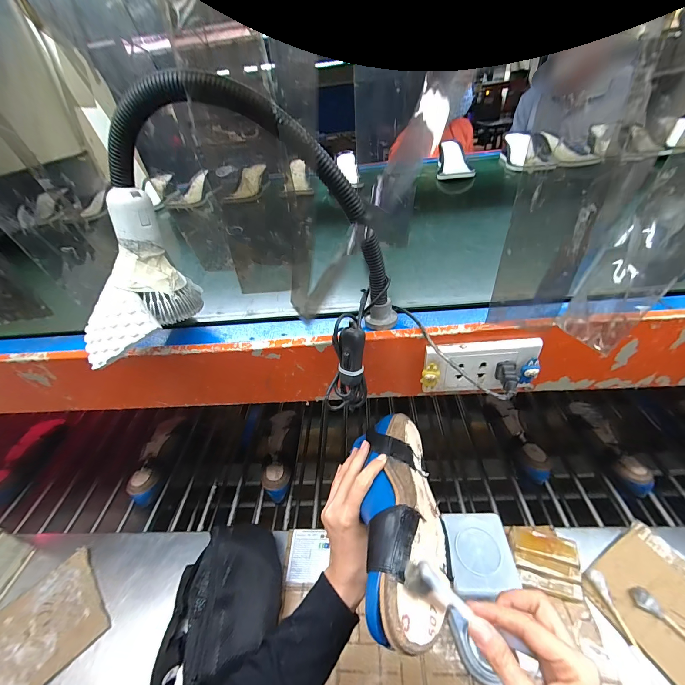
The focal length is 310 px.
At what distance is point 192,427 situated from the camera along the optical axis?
909mm

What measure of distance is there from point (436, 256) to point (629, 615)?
0.631 m

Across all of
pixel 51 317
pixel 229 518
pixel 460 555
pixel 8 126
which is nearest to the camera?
pixel 8 126

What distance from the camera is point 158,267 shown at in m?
0.311

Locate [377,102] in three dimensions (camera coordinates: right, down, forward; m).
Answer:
(0.028, -0.193, 0.252)

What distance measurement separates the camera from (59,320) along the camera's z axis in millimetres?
363

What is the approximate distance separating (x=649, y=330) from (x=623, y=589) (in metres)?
0.468

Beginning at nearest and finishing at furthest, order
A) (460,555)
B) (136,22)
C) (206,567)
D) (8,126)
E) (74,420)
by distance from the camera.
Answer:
(136,22), (8,126), (460,555), (206,567), (74,420)

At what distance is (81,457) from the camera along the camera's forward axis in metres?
0.881

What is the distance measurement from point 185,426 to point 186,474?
133 millimetres

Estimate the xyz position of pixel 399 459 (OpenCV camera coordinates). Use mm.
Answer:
(66, 135, 363)

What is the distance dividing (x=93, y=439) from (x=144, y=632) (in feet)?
1.900

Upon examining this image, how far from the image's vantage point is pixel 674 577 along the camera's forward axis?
514 mm

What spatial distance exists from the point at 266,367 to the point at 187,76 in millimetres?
263

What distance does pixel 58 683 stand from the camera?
49.9cm

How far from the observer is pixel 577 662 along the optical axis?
8.78 inches

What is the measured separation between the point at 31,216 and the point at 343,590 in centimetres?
47.2

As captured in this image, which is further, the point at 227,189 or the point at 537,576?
the point at 537,576

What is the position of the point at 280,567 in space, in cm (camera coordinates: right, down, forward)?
(-11.0, 40.2, 56.1)

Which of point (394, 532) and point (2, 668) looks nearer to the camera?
point (394, 532)

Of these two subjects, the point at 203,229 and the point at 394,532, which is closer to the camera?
the point at 394,532

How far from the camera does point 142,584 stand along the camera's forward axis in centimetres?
59.5

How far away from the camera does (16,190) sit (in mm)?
271
